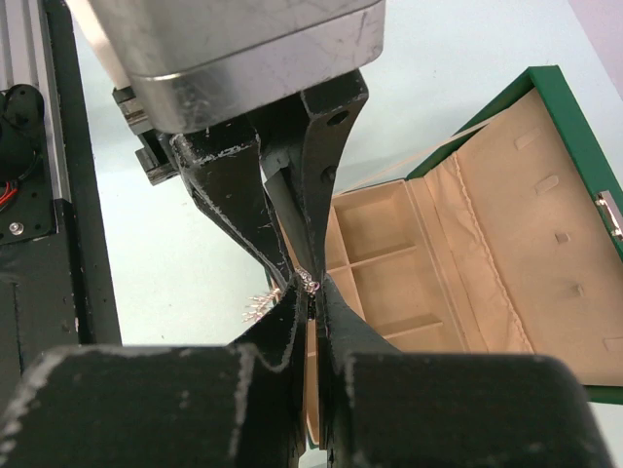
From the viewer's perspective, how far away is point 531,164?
0.967 ft

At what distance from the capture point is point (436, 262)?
388 millimetres

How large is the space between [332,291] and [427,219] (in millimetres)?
306

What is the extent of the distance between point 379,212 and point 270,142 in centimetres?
32.1

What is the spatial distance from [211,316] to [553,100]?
37.0cm

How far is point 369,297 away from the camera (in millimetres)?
429

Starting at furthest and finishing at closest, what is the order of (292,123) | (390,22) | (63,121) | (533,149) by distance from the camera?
(390,22) > (63,121) > (533,149) > (292,123)

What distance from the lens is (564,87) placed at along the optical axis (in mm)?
261

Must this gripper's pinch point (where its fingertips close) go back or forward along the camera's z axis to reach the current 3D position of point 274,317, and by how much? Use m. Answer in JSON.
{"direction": "back", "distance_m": 0.052}

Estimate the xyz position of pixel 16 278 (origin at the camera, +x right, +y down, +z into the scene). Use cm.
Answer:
(-33.2, 4.6, 41.7)

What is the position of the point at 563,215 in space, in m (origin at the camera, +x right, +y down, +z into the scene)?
(0.182, -0.015, 0.277)

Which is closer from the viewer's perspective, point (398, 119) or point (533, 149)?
point (533, 149)

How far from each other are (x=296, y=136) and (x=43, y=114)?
1.613ft

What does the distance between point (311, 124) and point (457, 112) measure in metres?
0.450

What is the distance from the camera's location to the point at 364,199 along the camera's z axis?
434 millimetres

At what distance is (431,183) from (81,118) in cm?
43.9

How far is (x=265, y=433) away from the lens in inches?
1.66

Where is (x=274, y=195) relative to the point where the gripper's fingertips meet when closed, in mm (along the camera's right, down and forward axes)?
(-17, -36, 24)

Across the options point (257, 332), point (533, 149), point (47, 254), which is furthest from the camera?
point (47, 254)

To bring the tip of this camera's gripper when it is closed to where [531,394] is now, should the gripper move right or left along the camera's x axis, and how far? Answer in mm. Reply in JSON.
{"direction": "right", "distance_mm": 20}

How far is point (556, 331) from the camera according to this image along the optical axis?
0.300m

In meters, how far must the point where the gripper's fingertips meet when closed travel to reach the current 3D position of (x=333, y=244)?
0.287

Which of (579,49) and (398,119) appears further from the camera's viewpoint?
(579,49)

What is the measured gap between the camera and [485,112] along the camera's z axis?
12.18 inches

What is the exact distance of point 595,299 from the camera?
0.267m

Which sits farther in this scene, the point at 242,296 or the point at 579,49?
the point at 579,49

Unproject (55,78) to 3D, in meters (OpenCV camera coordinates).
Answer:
(-0.340, -0.206, 0.492)
